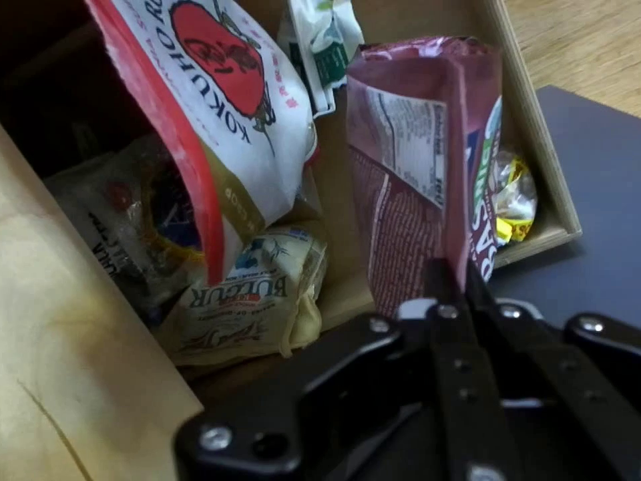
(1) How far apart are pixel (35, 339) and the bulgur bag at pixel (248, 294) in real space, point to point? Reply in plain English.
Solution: Best guess: 23.3 centimetres.
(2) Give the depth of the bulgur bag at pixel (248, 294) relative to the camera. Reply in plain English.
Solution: Maybe 43.0 centimetres.
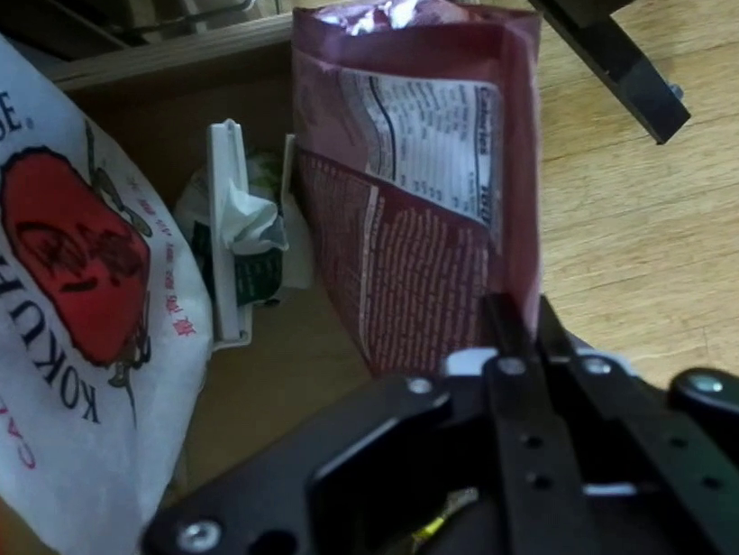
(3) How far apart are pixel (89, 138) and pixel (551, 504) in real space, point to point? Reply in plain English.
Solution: Best guess: 24.4 centimetres.
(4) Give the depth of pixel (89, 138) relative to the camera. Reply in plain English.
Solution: Maybe 26.7 centimetres.
